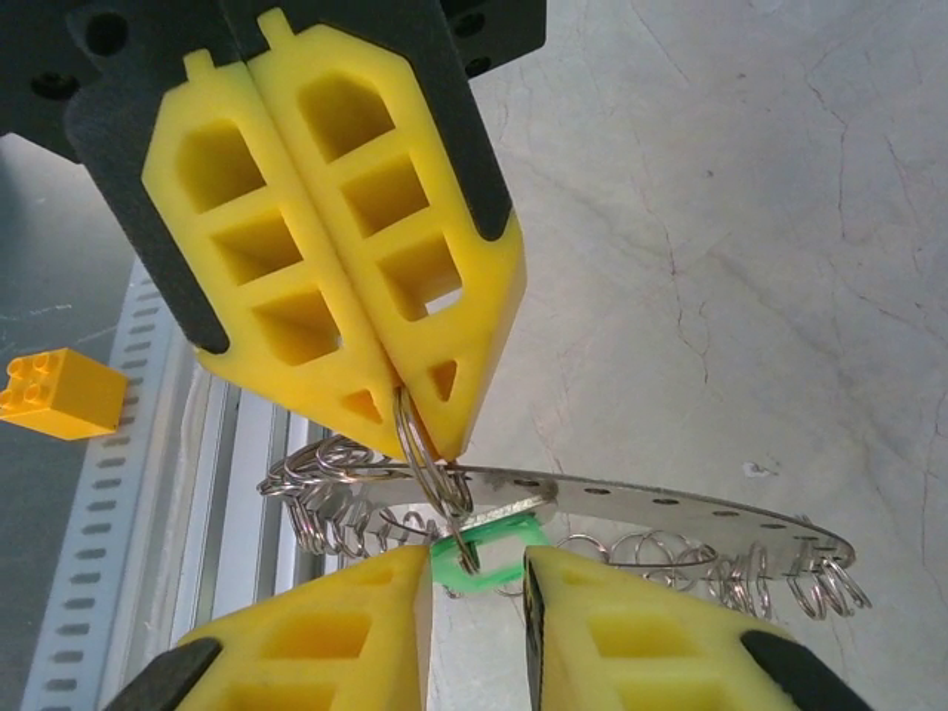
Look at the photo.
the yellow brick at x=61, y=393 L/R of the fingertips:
left
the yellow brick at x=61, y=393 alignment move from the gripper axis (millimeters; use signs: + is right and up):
-193, -62
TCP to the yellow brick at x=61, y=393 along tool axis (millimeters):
166
